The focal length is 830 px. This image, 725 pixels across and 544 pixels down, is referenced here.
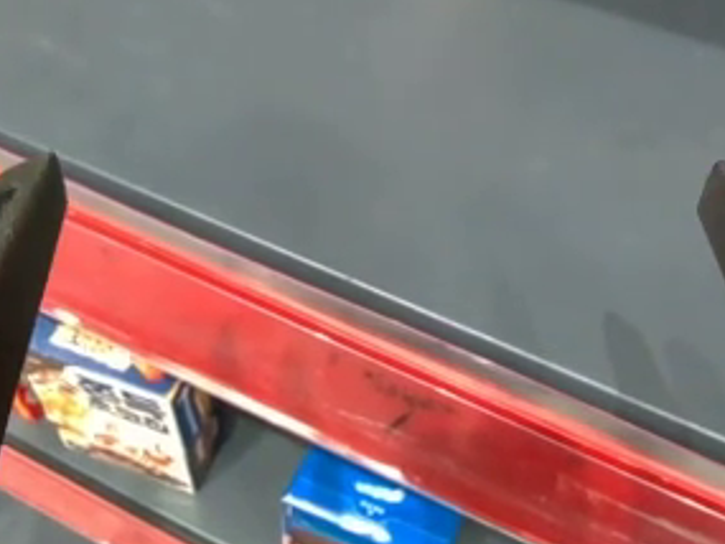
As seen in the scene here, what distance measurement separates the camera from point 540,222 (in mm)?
262

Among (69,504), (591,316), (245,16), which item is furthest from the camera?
(69,504)

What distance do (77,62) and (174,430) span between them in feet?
0.967

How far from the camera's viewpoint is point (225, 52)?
29.3 cm

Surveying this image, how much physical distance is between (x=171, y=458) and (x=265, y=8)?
1.145 feet

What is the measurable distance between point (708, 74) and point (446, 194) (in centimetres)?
11.4

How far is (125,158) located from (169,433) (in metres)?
0.303

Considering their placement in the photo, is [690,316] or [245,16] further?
[245,16]

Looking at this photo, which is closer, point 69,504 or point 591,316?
point 591,316

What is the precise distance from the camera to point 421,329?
0.248m

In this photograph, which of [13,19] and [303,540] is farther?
[303,540]

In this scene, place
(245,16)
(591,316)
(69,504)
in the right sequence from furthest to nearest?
(69,504) > (245,16) > (591,316)

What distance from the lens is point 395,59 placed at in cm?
29.6

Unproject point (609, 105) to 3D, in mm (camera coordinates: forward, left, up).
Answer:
(289, -86, 58)

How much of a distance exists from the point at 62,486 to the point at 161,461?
0.096 metres

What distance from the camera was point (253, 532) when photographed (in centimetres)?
57.0

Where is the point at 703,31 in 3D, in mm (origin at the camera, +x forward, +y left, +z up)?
(312, -128, 91)

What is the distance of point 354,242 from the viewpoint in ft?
0.830

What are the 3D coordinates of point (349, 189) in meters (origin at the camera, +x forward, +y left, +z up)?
(0.264, 0.005, 0.026)

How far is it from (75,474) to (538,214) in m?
0.456

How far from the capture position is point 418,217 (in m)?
0.260

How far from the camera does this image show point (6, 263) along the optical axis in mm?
100

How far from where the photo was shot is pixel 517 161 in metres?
0.274
